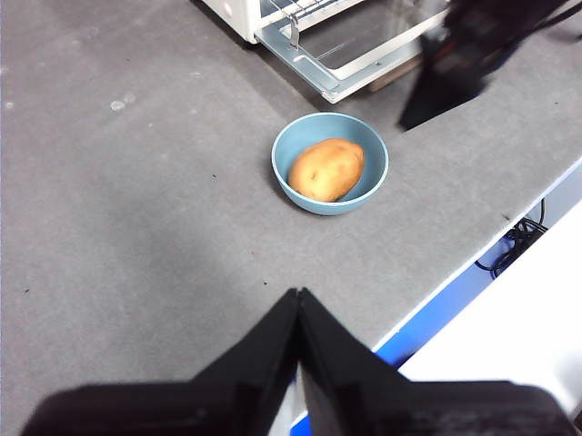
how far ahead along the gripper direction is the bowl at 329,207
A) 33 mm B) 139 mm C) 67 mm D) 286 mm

D

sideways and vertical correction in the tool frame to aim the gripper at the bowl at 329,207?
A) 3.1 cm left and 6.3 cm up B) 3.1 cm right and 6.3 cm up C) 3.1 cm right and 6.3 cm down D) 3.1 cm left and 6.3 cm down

C

